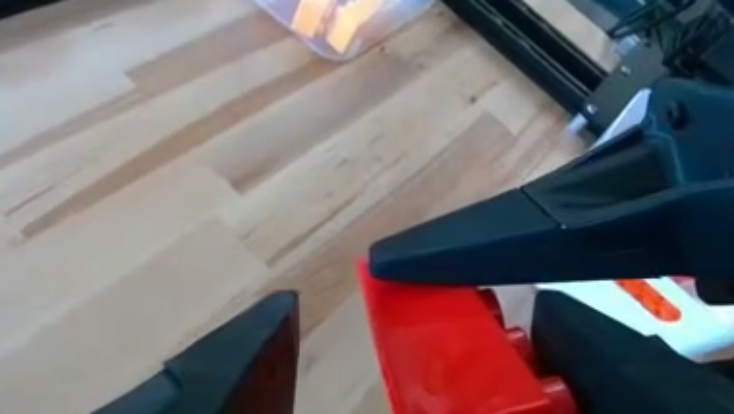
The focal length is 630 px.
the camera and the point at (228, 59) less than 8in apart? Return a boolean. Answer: False
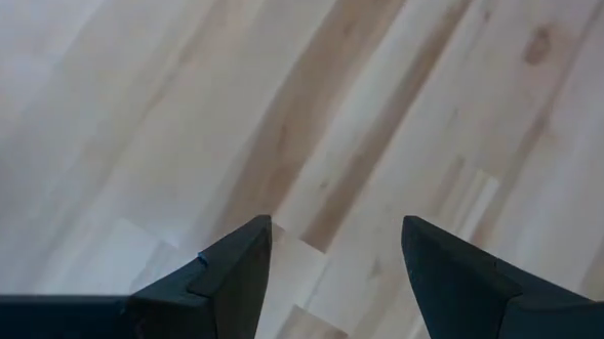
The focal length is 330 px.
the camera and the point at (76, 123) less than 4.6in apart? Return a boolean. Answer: False
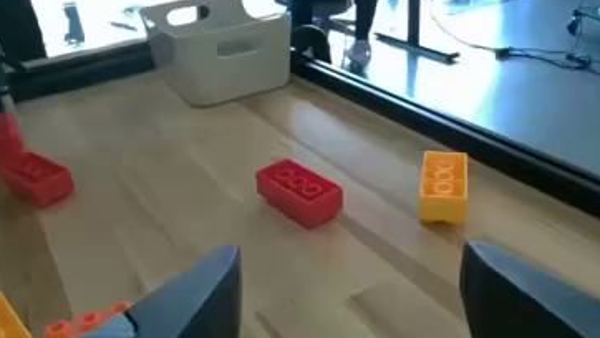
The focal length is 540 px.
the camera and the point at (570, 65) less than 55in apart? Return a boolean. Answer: False
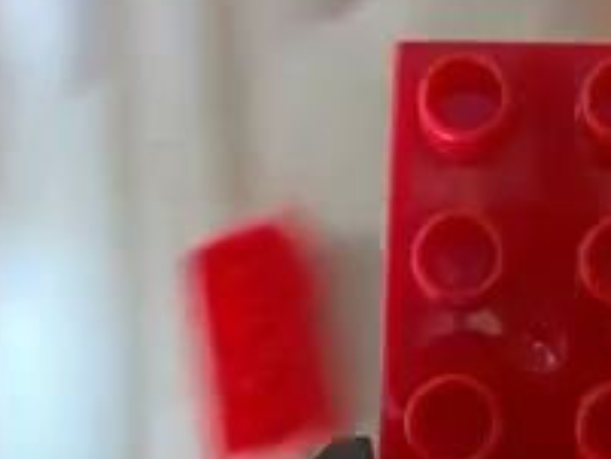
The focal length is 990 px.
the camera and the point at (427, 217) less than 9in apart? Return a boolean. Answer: True
